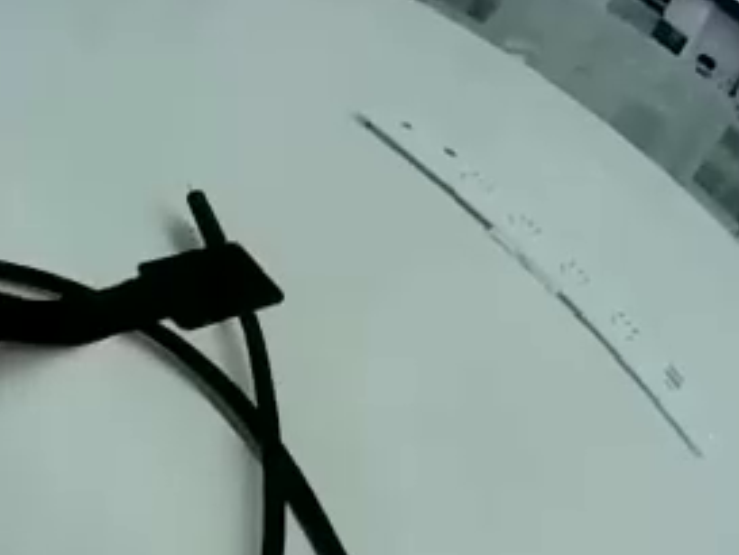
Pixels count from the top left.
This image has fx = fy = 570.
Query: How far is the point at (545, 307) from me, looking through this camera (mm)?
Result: 294 mm.
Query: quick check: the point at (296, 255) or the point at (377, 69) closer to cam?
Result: The point at (296, 255).
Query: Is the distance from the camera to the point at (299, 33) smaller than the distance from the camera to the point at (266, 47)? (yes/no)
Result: No.
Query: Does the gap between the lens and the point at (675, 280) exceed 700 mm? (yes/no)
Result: No.
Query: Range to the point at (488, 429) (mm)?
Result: 205 mm.
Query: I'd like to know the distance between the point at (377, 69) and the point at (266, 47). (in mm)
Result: 110 mm.
